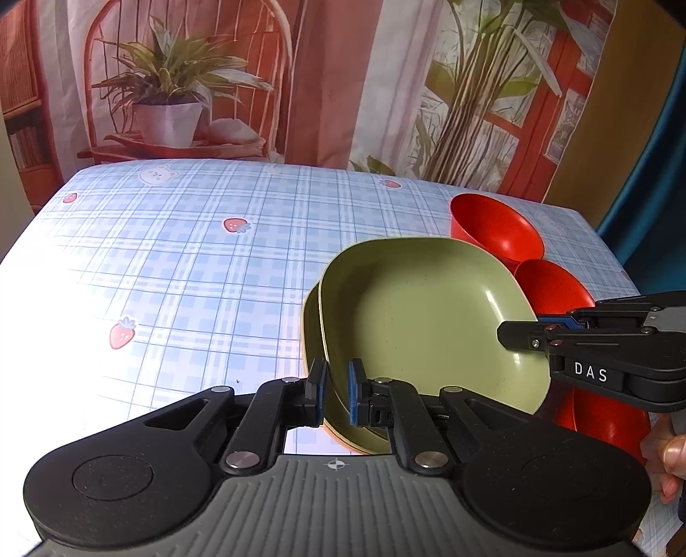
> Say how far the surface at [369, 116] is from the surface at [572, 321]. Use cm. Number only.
43.8
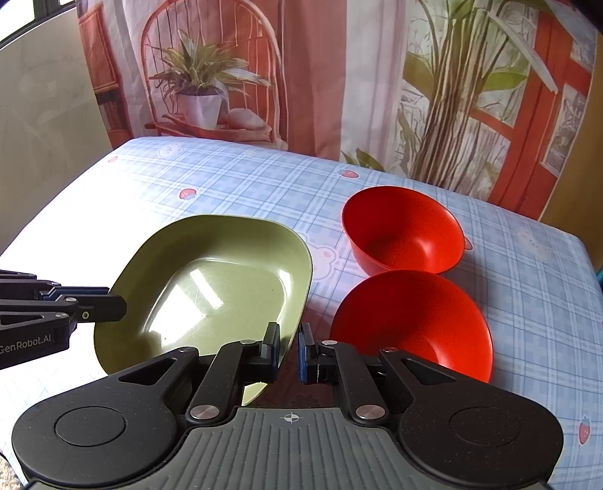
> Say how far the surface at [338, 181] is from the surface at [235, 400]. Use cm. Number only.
34.6
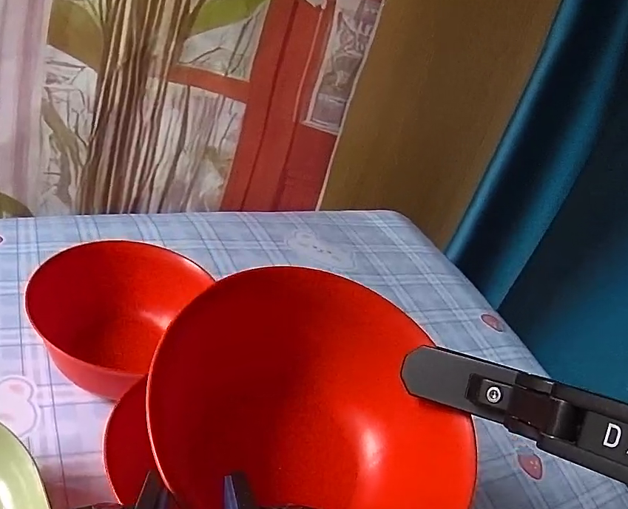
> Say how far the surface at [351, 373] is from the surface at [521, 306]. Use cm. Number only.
42.2
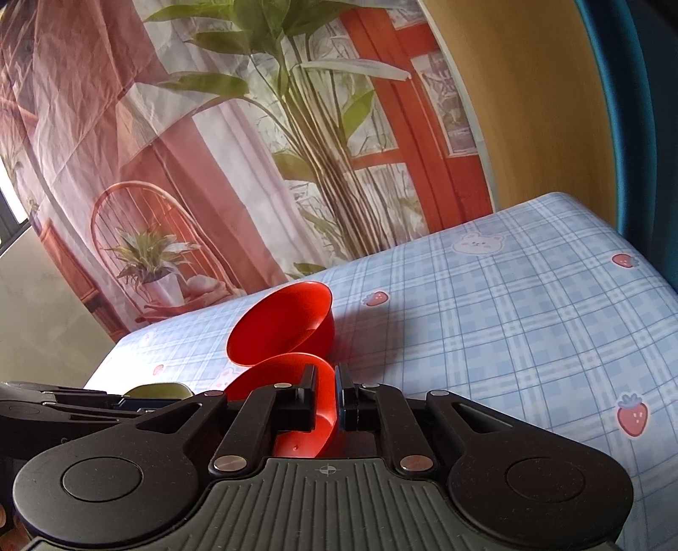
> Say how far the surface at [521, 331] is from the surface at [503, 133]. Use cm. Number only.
29.4
